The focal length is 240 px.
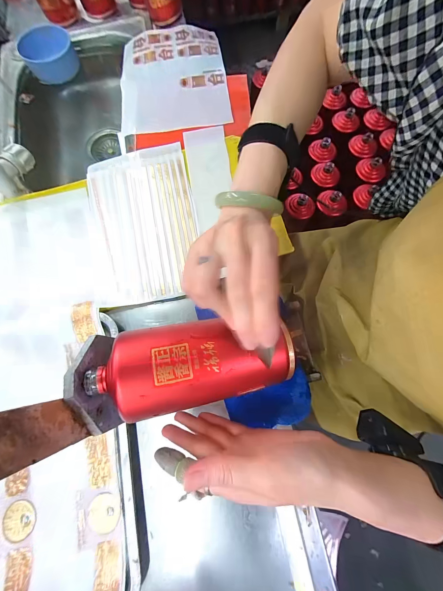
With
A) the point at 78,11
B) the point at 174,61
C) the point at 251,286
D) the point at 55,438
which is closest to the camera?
the point at 251,286

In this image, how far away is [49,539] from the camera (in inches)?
11.19

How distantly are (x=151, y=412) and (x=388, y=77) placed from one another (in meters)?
0.354

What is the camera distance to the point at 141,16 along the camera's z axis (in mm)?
557

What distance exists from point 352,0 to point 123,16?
2.172 ft

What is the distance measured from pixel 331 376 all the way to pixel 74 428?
32.7 cm

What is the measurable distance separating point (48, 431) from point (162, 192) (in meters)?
0.365

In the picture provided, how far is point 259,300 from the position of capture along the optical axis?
0.159m

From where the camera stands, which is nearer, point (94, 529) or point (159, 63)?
point (94, 529)

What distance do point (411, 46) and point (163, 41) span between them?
0.573 metres

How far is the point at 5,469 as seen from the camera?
149 millimetres

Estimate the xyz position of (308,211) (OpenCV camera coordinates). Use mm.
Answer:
(237, -228, 650)

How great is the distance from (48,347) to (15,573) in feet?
0.849

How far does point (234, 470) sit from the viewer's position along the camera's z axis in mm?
171

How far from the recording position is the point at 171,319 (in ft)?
1.181

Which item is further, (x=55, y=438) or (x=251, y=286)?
(x=55, y=438)

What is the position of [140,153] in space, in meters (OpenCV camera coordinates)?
(-0.142, -0.249, 0.420)

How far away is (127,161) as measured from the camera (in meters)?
0.421

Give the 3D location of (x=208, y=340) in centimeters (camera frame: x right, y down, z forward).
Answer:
(-1.2, 4.2, 22.0)

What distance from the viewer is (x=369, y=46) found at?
20.0 cm

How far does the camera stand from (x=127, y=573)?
0.893ft

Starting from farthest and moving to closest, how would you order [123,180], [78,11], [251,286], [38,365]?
[78,11]
[123,180]
[38,365]
[251,286]

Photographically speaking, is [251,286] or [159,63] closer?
[251,286]
